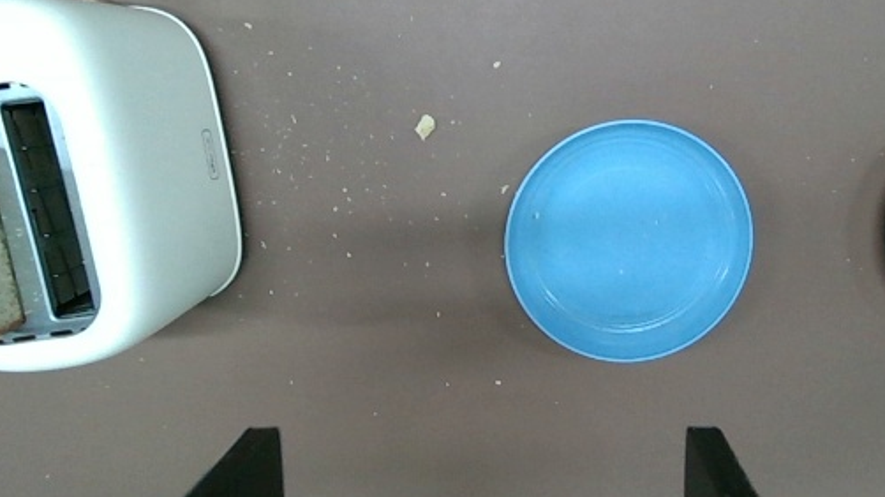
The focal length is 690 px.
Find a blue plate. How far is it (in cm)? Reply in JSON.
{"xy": [632, 233], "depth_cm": 56.3}
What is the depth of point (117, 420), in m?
0.58
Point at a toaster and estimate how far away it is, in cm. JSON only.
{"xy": [90, 113], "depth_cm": 38.4}
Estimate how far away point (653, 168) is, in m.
0.55
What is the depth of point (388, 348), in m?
0.58
